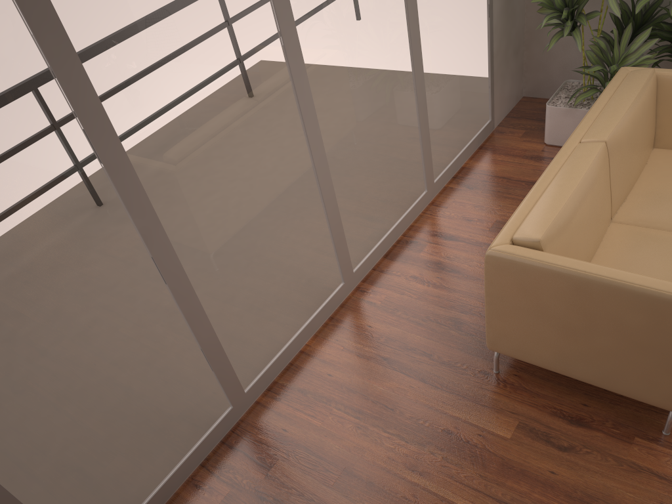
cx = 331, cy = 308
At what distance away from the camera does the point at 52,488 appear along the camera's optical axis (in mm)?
2230

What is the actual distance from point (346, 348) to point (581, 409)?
1243 mm

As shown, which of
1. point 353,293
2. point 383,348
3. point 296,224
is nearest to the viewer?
point 296,224

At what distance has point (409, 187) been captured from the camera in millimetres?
3798

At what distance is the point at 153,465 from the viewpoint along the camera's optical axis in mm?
2636

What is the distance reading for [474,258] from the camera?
359 cm

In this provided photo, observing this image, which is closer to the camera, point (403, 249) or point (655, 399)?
point (655, 399)

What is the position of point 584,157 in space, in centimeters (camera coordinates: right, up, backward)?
(117, 70, -269)

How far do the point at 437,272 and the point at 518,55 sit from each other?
2.24m

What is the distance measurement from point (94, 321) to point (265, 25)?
1.40 meters

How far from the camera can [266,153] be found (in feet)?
8.68

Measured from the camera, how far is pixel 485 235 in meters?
3.72

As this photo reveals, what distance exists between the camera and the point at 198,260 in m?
2.50

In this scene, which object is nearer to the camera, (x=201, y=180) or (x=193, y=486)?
(x=201, y=180)

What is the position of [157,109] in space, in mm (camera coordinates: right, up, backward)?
(-640, 727, -2124)

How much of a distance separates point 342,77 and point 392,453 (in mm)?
1873

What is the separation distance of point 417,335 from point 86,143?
1.96 metres

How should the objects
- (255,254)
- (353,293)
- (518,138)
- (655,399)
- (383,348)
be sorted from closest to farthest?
(655,399), (255,254), (383,348), (353,293), (518,138)

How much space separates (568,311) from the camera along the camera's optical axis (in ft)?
7.76

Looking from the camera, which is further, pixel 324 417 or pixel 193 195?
pixel 324 417

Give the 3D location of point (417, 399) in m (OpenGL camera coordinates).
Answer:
(0.43, -0.46, -2.92)

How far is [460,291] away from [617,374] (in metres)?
1.13

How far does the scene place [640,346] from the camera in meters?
2.27
